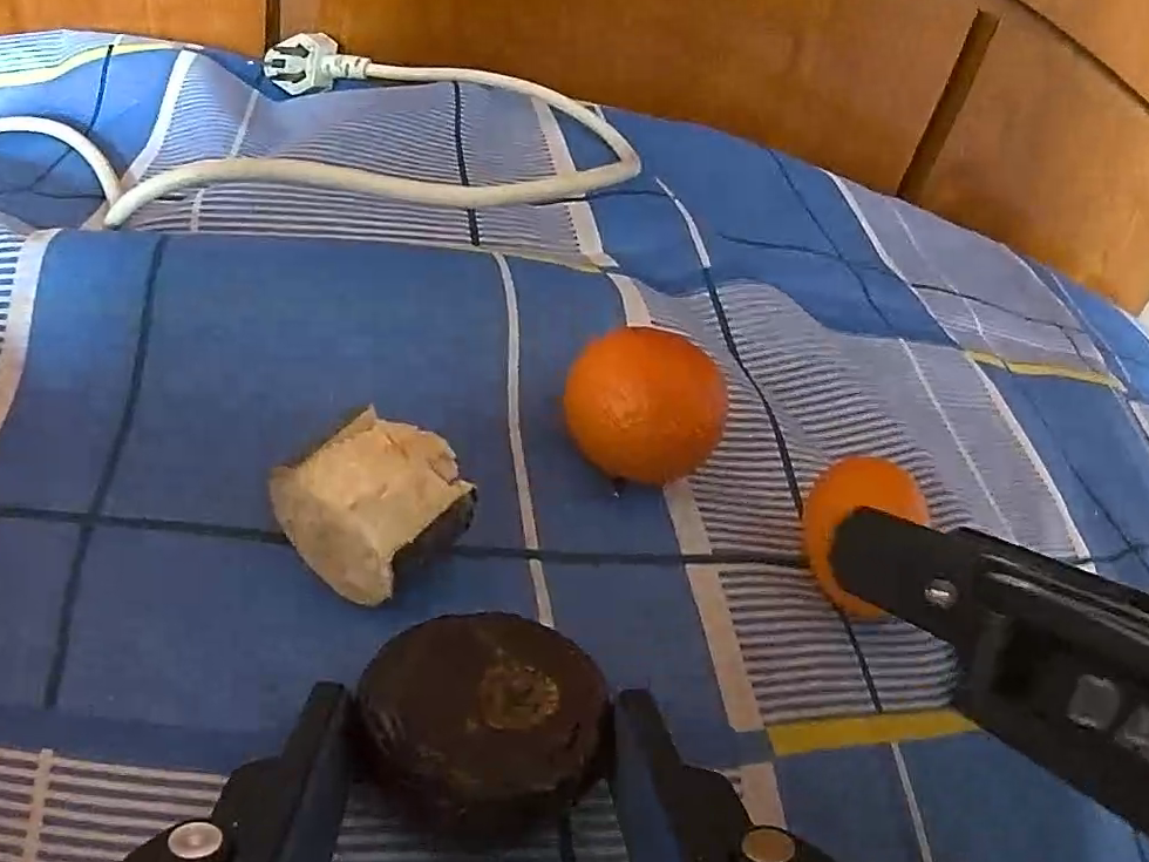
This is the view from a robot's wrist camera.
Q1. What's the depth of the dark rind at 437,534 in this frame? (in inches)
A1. 5.3 in

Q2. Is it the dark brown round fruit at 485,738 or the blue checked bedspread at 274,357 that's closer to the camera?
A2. the dark brown round fruit

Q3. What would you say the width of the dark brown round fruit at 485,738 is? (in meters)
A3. 0.039 m

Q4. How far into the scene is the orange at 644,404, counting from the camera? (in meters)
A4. 0.155 m

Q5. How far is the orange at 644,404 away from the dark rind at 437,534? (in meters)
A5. 0.056 m

